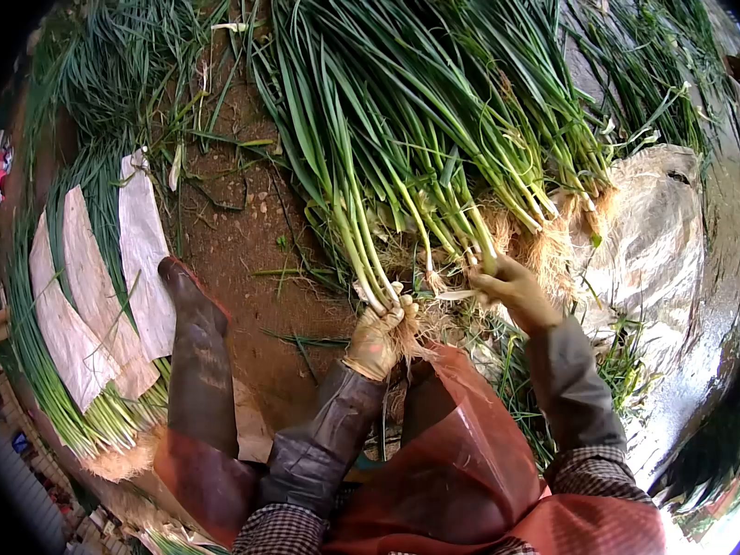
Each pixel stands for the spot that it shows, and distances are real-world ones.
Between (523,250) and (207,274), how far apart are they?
0.682 meters

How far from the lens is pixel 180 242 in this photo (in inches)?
22.13

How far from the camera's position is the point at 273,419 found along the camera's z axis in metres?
0.661

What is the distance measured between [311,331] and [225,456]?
1.056ft

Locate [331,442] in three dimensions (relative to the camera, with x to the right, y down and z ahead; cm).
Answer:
(-5.3, 21.2, 32.2)

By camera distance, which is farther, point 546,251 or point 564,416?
point 546,251

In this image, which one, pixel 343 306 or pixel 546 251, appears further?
pixel 343 306

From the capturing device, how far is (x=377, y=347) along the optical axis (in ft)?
1.263

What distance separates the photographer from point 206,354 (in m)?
0.464

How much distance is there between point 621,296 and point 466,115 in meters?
0.603

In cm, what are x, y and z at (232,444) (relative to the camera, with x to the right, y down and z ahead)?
(-22.9, 26.9, 36.7)

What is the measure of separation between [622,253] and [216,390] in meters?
0.926

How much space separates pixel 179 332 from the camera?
45.9cm

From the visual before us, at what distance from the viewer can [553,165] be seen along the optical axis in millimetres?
484

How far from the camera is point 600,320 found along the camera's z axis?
1.745ft

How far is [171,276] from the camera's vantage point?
1.702ft

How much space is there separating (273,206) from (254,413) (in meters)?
0.506

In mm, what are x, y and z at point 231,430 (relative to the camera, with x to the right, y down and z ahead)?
(-238, 256, 389)

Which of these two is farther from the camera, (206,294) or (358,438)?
(206,294)

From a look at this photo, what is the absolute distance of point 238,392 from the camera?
0.620 m

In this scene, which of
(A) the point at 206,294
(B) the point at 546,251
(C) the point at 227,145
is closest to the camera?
(B) the point at 546,251

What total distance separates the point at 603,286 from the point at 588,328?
114mm

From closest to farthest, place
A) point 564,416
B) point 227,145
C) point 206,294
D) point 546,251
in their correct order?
point 564,416 → point 546,251 → point 227,145 → point 206,294
